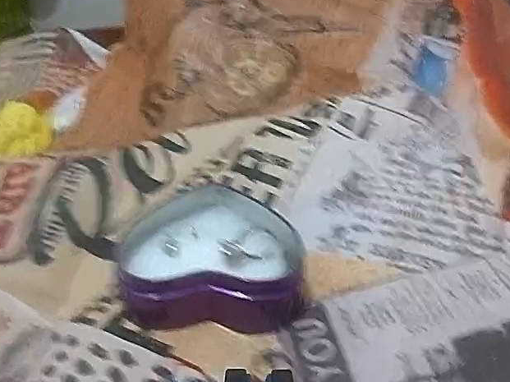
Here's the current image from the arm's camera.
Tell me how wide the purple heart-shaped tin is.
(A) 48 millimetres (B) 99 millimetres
B
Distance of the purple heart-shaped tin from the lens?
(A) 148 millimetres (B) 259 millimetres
B
